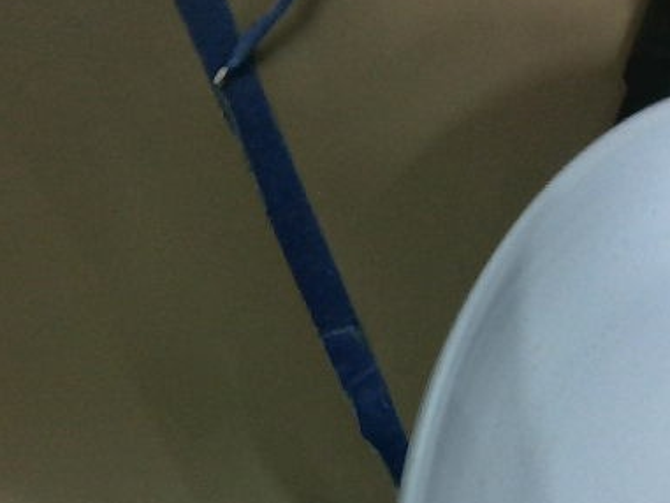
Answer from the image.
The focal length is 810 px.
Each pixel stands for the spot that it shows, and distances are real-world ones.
Q: How far are the point at x=138, y=408 and the point at x=234, y=312 from each other?
A: The segment joining the point at x=138, y=408 and the point at x=234, y=312 has a length of 1.2 in.
Q: distance from camera to the point at x=234, y=312?
A: The range from the camera to the point at x=234, y=312 is 6.9 in.
Q: Need depth of the point at x=352, y=2 from the camera.
A: From where the picture was taken, the point at x=352, y=2 is about 6.8 in away.
Q: What depth would a depth sensor at the camera report for the point at x=138, y=408?
A: The point at x=138, y=408 appears at a camera distance of 6.8 in.
Q: Give me the depth of the point at x=225, y=268.
A: The point at x=225, y=268 sits 6.9 in from the camera.
Q: So how far away from us is the point at x=391, y=194 in this picture?
A: From where the picture was taken, the point at x=391, y=194 is about 7.1 in away.
Q: Distance, the point at x=391, y=194 to the point at x=87, y=109?
A: The point at x=391, y=194 and the point at x=87, y=109 sit about 2.6 in from each other.
Q: How far is the point at x=132, y=99 from me, looking through this camera?
A: Measured from the camera, the point at x=132, y=99 is 6.5 in away.
